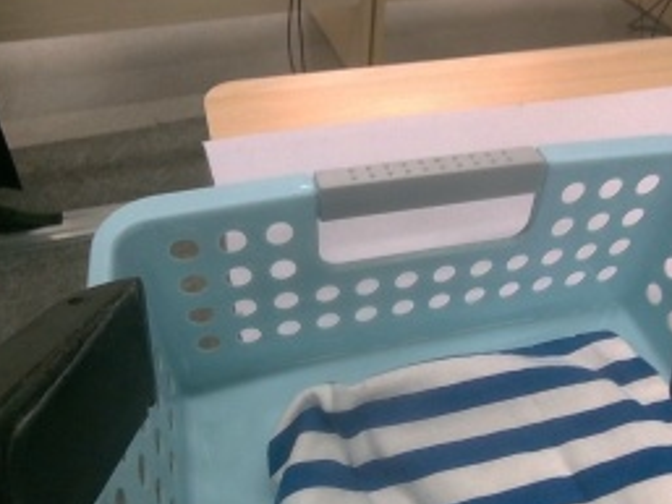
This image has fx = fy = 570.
> For the log: distance between the cloth @ (508,473) and the grey handle @ (430,176)? (in feet) Leave out the unit.
0.3
> Range to the cloth @ (508,473)? (in feet) Leave out the unit.
0.6
> How far does point (553,411) lie from the point of view of this shot? (in feet) Leave out the unit.
0.6
> Estimate how far from the lens point (74,144) is. (in feet) Leave out the unit.
4.6
> whether the grey handle @ (430,176) is farther from the viewer than point (92,100)
No
> Depth estimate for point (241,387), please. (in feet) Leave out the unit.
0.7
> Depth-wise, which is further back, point (605,14) or point (11,116)?
point (605,14)
